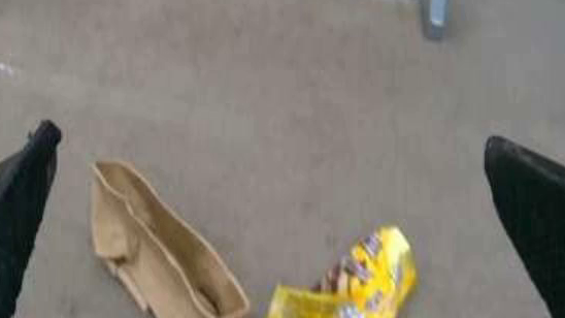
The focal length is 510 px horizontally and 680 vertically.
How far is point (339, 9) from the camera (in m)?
1.014
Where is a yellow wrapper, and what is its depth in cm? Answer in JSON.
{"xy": [341, 295], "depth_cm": 51.0}
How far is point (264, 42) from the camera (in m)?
0.900
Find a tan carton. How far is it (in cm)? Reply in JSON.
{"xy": [168, 275], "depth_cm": 49.8}
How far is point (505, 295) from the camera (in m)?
0.572
